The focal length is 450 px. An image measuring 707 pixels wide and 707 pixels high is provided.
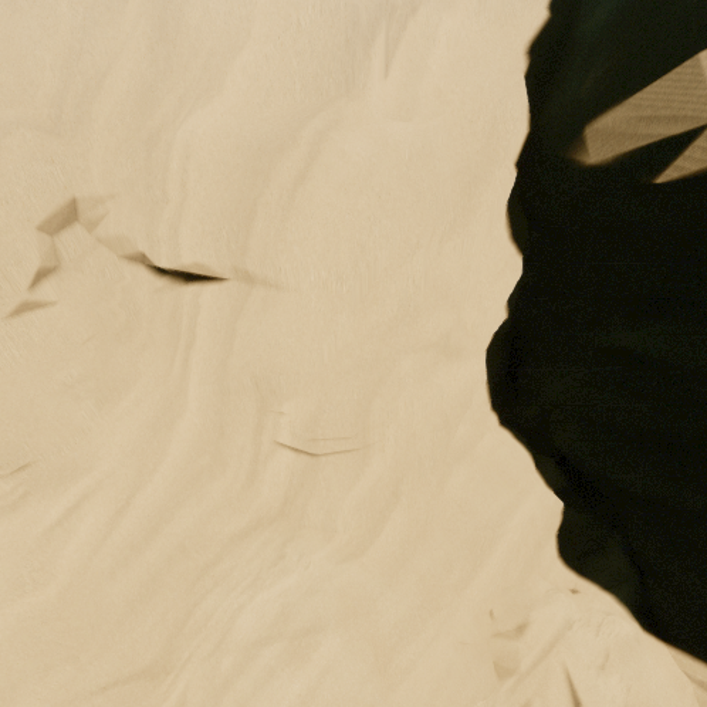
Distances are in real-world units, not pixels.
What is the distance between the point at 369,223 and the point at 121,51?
3939mm

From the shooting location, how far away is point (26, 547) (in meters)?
6.37

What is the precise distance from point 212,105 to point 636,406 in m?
8.21

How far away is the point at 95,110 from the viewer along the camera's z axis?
556cm

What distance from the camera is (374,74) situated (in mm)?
5923

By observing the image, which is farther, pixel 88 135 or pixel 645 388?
pixel 645 388

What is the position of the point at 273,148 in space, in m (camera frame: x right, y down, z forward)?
(-1.01, -2.57, 5.51)

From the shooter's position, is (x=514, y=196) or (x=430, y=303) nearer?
(x=430, y=303)

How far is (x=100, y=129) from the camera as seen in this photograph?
5.65m

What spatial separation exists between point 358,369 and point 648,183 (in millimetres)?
4137

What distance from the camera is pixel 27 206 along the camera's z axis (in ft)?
18.4

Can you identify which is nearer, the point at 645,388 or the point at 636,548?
the point at 645,388

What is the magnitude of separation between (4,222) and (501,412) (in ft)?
32.5

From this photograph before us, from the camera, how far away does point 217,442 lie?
7406mm

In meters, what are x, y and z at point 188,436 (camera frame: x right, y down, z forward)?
(-2.76, 1.36, 7.38)

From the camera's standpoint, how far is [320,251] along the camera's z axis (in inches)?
229

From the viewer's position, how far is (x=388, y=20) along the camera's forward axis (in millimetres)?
5865

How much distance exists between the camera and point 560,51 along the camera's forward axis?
705 centimetres

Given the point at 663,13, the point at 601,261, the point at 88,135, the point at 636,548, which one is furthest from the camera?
the point at 636,548

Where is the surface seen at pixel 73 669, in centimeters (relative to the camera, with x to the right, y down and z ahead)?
(-409, 458, 645)

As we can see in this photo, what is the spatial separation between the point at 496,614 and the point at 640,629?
2.65 metres

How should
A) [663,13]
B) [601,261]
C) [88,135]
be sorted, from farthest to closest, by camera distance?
1. [601,261]
2. [88,135]
3. [663,13]

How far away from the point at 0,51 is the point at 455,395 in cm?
789
